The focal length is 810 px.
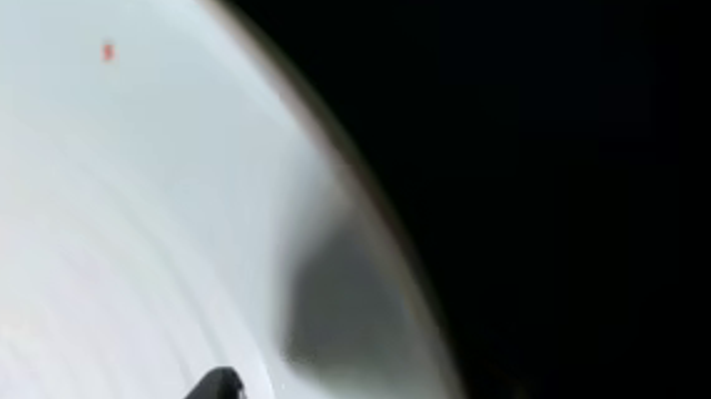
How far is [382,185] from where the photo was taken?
3.79 inches

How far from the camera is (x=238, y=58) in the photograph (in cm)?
9.4

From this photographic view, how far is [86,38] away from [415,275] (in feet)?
0.168

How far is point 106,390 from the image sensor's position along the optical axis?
119 mm

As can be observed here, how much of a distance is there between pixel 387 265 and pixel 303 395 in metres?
0.022

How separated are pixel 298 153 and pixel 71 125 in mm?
35

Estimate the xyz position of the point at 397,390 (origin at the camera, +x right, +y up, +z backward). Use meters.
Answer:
(0.005, -0.022, -0.098)

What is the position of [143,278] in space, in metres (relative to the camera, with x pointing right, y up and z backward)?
(-0.028, -0.010, -0.110)

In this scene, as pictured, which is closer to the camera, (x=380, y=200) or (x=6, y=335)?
(x=380, y=200)

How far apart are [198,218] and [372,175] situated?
0.077 ft

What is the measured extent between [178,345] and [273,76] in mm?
41

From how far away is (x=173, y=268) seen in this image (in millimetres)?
107

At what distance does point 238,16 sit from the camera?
9.5cm

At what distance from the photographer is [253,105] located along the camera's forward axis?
9.4 cm

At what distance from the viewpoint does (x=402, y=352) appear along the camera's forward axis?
96 mm

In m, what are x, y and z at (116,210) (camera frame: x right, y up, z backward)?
(-0.032, -0.001, -0.108)

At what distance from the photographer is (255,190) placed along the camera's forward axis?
0.098m

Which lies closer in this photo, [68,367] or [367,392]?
[367,392]

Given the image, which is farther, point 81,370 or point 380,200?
point 81,370

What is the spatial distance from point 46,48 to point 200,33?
2.5 cm

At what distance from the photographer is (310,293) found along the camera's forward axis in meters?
0.099
